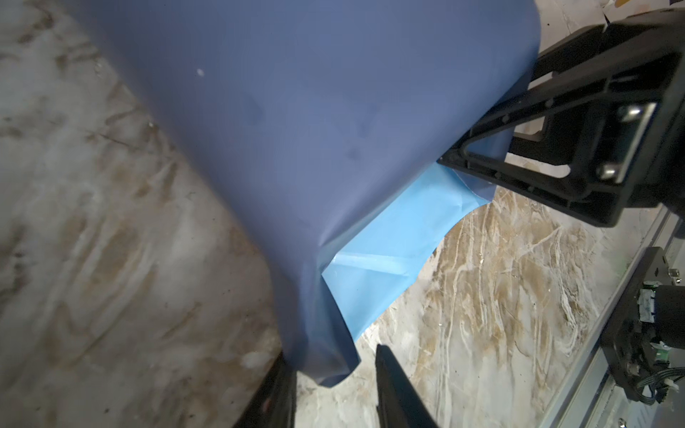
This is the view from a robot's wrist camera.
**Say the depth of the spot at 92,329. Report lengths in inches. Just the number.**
3.7

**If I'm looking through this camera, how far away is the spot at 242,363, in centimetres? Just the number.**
11.2

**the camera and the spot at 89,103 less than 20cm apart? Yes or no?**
yes

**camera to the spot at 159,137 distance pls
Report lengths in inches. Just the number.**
4.3

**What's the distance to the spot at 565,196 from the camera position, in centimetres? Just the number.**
10.8

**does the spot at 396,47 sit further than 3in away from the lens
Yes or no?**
no

